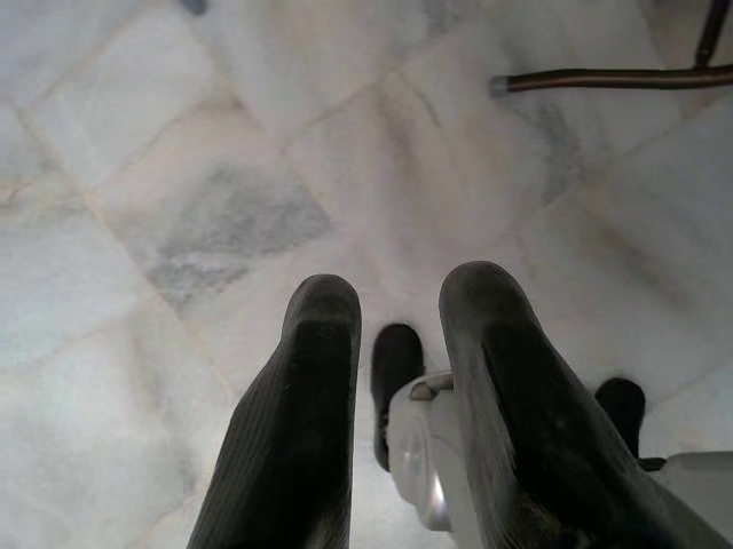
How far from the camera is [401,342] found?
629 mm

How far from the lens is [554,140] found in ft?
2.17

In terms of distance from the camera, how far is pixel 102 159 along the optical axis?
64.2 cm

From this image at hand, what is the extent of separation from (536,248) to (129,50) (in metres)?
0.64

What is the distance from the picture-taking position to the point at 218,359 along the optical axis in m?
0.64

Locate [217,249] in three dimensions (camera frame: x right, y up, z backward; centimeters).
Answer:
(-21.2, 3.3, -64.1)

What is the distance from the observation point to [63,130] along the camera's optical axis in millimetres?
642

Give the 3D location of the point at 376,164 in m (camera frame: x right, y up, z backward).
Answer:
(0.008, 0.154, -0.652)

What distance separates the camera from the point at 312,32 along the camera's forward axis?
65.5 cm

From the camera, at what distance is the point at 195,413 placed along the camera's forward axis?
63.6 centimetres

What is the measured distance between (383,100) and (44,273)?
530 mm

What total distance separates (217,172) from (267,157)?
73 millimetres

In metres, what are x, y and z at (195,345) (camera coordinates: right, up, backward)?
(-0.242, -0.099, -0.638)

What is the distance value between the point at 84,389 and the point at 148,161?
0.33m

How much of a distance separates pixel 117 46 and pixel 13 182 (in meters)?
0.24

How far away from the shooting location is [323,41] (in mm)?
655

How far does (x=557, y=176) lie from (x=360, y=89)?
30.6 centimetres

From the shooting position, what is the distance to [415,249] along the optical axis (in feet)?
2.13
